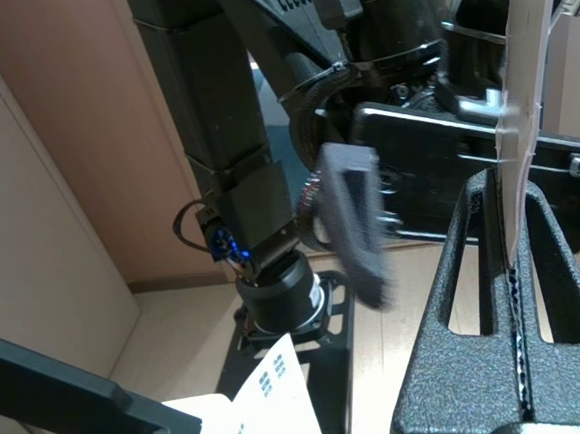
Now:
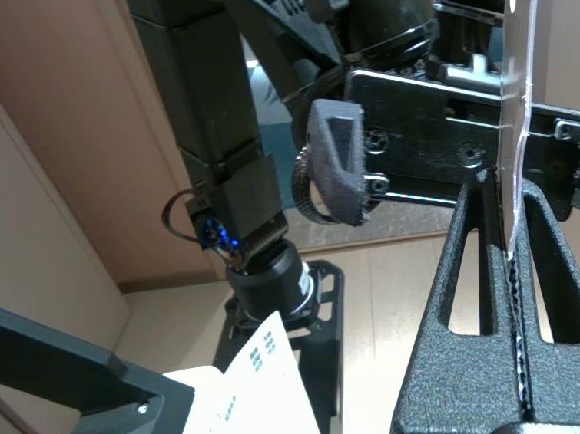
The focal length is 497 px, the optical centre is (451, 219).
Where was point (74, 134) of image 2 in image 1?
[88, 135]
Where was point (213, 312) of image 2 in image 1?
[221, 315]
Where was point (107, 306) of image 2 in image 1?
[117, 307]
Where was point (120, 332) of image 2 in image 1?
[128, 334]
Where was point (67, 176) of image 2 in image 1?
[81, 177]
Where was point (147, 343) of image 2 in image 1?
[156, 347]
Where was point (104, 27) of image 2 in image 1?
[120, 29]
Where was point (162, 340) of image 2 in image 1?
[171, 342]
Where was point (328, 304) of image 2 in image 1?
[338, 317]
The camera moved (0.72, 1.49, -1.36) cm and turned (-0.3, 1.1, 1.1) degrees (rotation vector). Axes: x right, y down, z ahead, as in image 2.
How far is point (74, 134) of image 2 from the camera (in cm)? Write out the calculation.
Same point in image 1: (88, 135)
Lens distortion: too large to triangulate
Depth by eye ≈ 115.5 cm
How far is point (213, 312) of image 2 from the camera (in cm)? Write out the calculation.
Same point in image 1: (221, 315)
Lens distortion: small
Corrected for the turn = (221, 315) rotated by (0.3, -1.1, -1.1) degrees = (211, 318)
Parallax in y = 318 − 312 = 6 px, too small to triangulate
Depth by eye ≈ 138.1 cm
